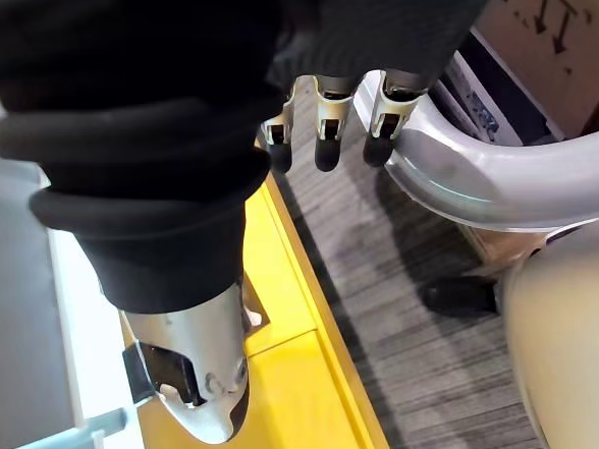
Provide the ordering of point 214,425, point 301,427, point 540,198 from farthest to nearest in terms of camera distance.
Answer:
point 301,427, point 540,198, point 214,425

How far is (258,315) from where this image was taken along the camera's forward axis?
475mm

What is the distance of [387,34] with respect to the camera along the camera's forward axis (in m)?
0.068

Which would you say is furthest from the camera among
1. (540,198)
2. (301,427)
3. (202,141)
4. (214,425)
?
(301,427)

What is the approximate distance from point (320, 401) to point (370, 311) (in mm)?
256

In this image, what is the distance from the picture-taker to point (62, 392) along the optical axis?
776mm

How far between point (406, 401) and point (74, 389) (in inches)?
34.20

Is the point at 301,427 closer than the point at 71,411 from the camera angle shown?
Yes

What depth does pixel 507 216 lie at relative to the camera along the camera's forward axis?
0.114m

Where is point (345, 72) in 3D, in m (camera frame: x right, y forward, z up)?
(0.011, 0.079, 0.038)

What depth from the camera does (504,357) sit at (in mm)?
514

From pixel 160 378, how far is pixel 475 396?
2.055 ft

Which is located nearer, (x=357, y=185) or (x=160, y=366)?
(x=160, y=366)

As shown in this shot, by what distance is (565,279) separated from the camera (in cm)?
10.8

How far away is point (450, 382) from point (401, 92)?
0.587 metres

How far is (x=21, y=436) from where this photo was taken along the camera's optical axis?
660 millimetres

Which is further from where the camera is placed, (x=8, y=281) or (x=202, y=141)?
(x=8, y=281)

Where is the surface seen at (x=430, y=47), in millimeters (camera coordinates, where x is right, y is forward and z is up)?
(30, 74, 40)

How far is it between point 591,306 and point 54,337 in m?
1.114

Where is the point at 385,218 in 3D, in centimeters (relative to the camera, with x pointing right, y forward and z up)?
(17.6, 64.3, 1.2)

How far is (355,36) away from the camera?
0.067 metres

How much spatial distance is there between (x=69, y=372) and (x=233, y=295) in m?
1.064

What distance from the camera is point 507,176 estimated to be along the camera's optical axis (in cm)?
11.2
